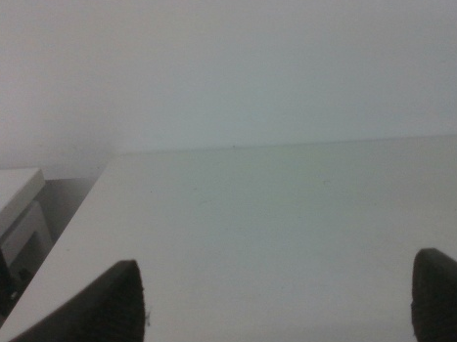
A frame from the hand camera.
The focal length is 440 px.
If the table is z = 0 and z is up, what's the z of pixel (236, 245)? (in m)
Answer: 0.000 m
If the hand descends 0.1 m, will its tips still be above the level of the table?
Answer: yes
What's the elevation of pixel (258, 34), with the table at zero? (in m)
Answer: 0.157 m
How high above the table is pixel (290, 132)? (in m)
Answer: 0.021 m
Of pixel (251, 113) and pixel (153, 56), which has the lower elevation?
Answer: pixel (251, 113)
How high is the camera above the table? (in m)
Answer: 0.243 m
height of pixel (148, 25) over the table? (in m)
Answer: 0.178 m
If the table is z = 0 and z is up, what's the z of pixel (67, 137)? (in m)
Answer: 0.035 m
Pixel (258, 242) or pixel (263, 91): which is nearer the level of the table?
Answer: pixel (258, 242)
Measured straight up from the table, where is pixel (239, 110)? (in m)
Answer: 0.059 m
